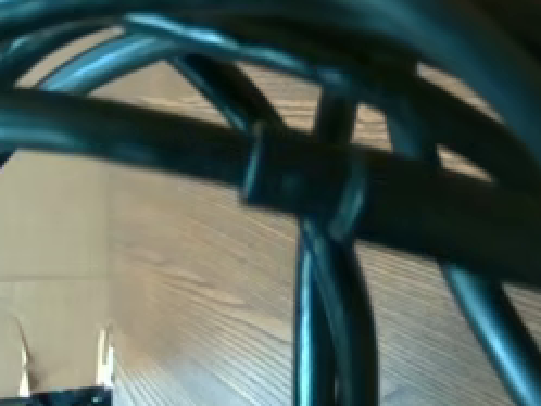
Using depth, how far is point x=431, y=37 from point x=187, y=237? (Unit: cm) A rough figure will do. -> Around 62 centimeters.
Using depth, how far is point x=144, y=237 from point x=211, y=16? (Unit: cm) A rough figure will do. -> Around 72 centimeters.
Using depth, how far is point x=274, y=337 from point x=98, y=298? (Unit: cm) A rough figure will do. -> Around 44 centimeters.
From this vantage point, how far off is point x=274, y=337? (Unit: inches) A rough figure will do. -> It's 21 inches away.
